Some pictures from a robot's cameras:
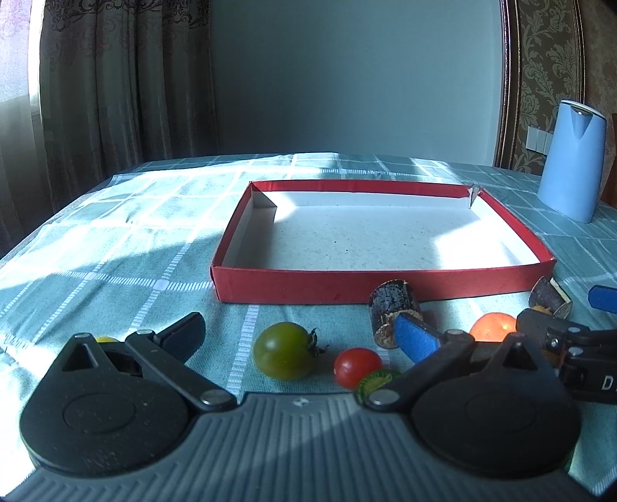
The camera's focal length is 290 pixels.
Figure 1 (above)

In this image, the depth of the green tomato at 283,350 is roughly 14.6cm.
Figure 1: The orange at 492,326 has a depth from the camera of 14.9cm.
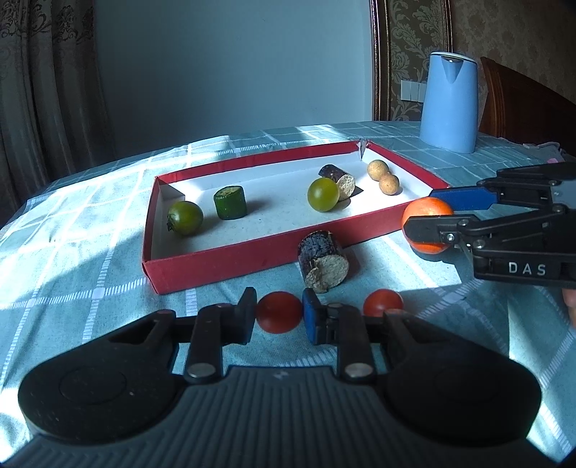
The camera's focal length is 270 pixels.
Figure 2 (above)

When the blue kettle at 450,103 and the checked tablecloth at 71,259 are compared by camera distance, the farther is the blue kettle.
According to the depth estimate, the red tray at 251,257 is 20.1cm from the camera.
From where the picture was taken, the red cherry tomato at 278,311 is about 13.5cm away.
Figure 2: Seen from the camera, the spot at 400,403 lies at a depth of 4.6cm.
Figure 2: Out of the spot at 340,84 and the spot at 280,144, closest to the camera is the spot at 280,144.
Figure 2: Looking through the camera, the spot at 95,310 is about 17.5cm away.
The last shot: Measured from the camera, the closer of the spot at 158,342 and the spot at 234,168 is the spot at 158,342.
